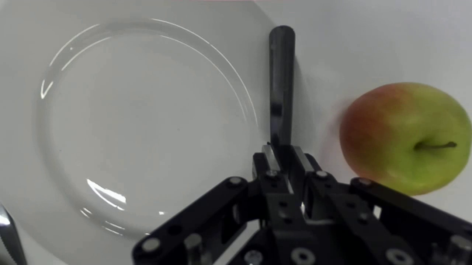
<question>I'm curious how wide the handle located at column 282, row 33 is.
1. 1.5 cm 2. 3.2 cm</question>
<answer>1</answer>
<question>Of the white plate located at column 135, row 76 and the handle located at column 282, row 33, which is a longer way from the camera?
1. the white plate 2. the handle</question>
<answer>1</answer>
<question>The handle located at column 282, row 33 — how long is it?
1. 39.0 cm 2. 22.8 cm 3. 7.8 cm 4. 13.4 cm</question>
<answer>3</answer>
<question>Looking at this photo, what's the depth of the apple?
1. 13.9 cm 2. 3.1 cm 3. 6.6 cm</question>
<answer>1</answer>
